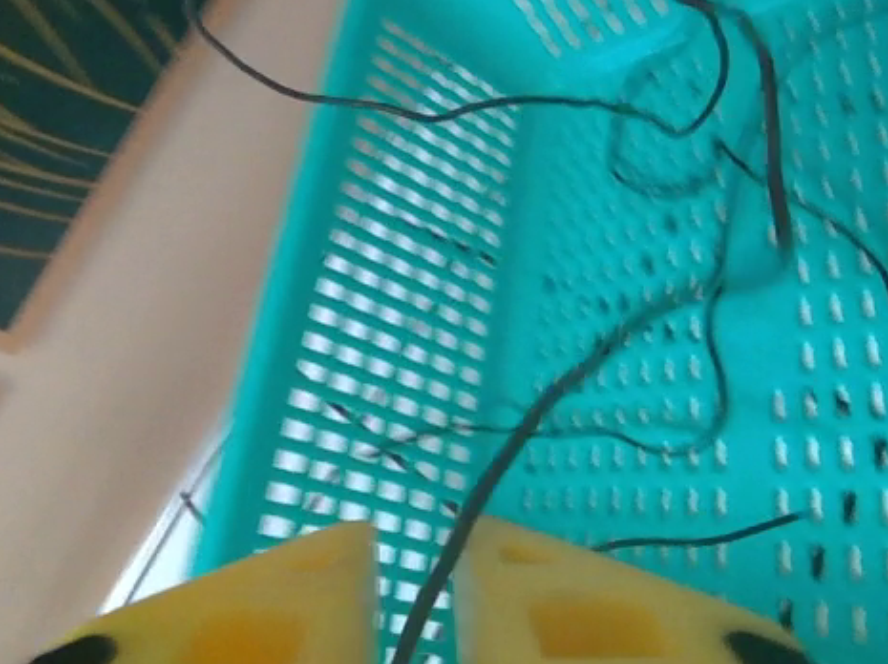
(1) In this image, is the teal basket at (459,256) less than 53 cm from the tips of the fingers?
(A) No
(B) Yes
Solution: (B) Yes
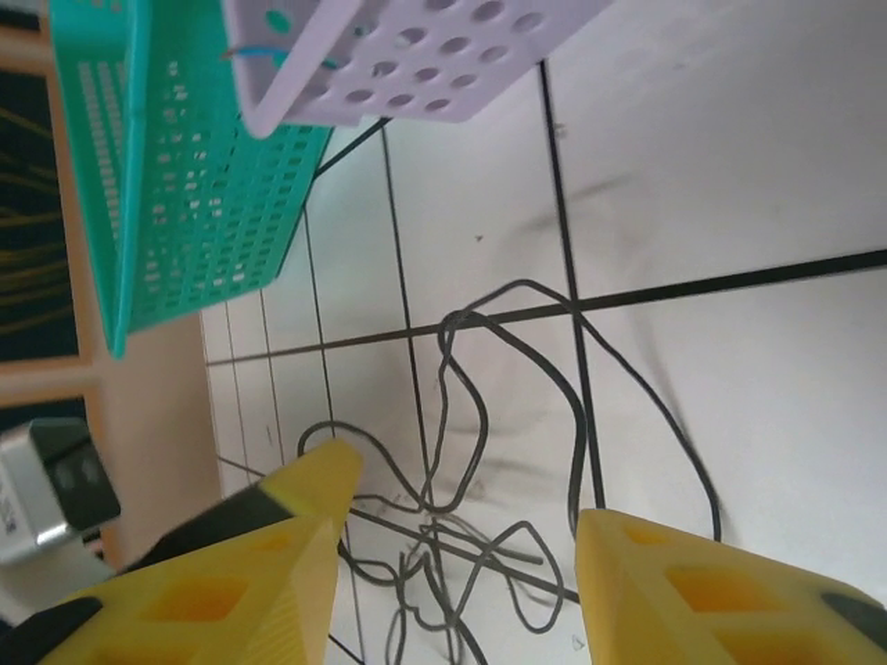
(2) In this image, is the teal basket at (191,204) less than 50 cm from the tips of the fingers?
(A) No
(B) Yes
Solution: (B) Yes
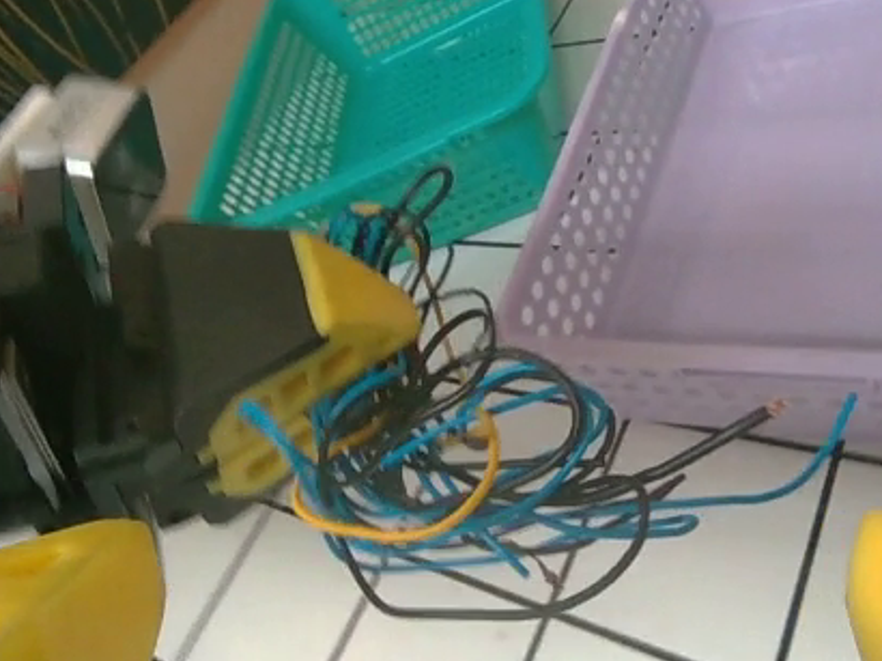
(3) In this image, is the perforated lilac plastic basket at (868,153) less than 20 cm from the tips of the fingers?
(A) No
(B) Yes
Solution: (A) No
